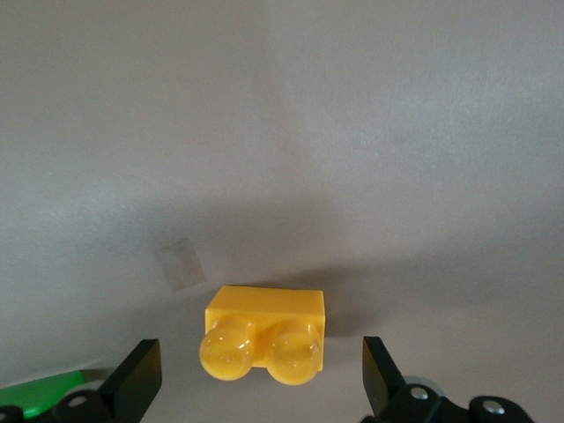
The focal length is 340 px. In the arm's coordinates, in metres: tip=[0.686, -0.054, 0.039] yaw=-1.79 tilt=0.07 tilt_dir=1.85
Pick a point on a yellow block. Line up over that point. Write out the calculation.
Yellow block: pixel (270, 328)
Where the gripper would land: (264, 340)
Offset right in the picture ≈ 0.002 m
Offset up in the picture ≈ 0.004 m
Picture right, in the arm's axes = (cos(yaw), sin(yaw)) = (cos(-1.79), sin(-1.79)) = (-0.217, -0.976)
Picture up, in the arm's axes = (-sin(yaw), cos(yaw)) = (0.976, -0.217)
Move = offset right · picture right + offset up · picture up = 0.002 · (-0.217, -0.976) + 0.004 · (0.976, -0.217) = (0.003, -0.003) m
Goal = tip + move = (0.686, -0.054) + (0.003, -0.003) = (0.689, -0.057) m
Length of the move = √(0.003² + (-0.003)²) = 0.004 m
Lined up before moving (within 0.02 m)? 0.004 < 0.02, so yes
